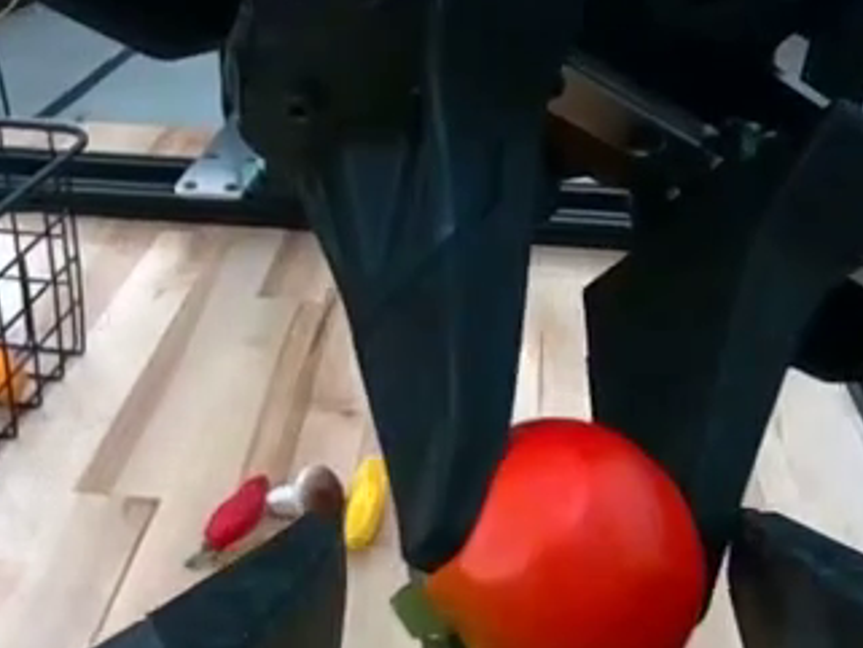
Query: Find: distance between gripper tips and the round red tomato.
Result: 21 millimetres
